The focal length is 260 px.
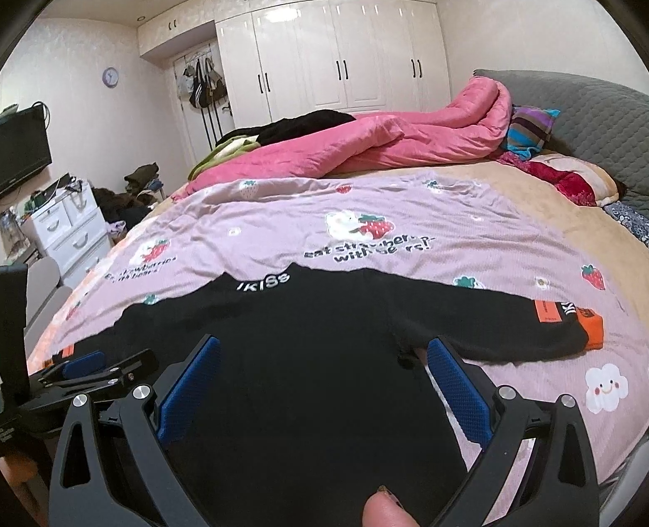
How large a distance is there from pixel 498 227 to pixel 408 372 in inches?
16.28

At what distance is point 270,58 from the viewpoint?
1916 millimetres

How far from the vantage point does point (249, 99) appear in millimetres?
2166

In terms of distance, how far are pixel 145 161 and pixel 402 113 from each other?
2.56 meters

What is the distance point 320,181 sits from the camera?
2.712 ft

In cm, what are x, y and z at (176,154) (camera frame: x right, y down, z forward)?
(-193.7, -144.5, 271.7)

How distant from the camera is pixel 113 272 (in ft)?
1.80

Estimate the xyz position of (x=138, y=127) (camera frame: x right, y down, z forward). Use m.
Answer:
(-2.005, -1.485, 1.905)

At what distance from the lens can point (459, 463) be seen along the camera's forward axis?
147 millimetres

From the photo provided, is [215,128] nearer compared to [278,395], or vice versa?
[278,395]

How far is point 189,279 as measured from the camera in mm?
464

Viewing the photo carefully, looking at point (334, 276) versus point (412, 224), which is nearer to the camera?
point (334, 276)

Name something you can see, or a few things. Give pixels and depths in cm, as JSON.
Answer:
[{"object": "glossy cream wardrobe doors", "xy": [326, 57], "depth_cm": 194.2}]

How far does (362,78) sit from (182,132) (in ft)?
7.86

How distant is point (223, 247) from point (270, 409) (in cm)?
39.6

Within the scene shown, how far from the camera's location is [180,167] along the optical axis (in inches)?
110.98

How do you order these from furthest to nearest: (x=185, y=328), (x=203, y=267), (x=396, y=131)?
(x=396, y=131)
(x=203, y=267)
(x=185, y=328)

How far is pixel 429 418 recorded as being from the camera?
7.65 inches
